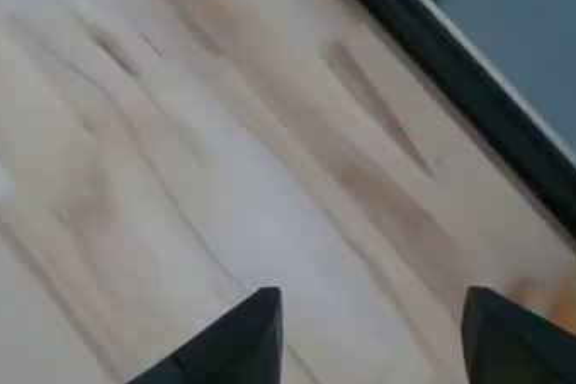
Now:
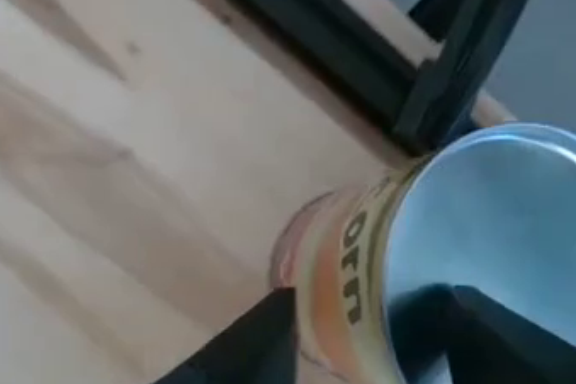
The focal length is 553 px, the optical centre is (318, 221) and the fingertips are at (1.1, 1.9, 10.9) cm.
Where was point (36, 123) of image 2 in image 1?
[387, 192]
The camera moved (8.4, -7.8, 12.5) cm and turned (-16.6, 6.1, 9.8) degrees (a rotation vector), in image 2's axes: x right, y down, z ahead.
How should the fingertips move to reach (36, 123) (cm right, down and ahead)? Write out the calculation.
In image 1: (387, 192)
Lens distortion: small
Without the rotation = (387, 192) rotated by (16.6, -6.1, -9.8) degrees = (310, 18)
Parallax in x = 310 - 36 = 274 px
Pixels from centre = 310 - 318 = -8 px
Depth = (focal length * move right - pixels from centre * move ahead) / parallax = (553 * 8.4 - (-8) * 12.5) / 274 = (4645.2 - (-100)) / 274 = 4745.2 / 274 = 17.3 cm
Right of the camera = (x - centre x) * depth / focal length = (36 - 318) * 17.3 / 553 = -8.8 cm
Down from the camera = (y - centre y) * depth / focal length = (123 - 221) * 17.3 / 553 = -3.1 cm
From the fingertips = (right, down, depth) - fingertips = (-8.8, -3.1, 17.3) - (1.1, 1.9, 10.9) = (-9.9, -5.0, 6.4) cm
Is that point where the fingertips would close? no
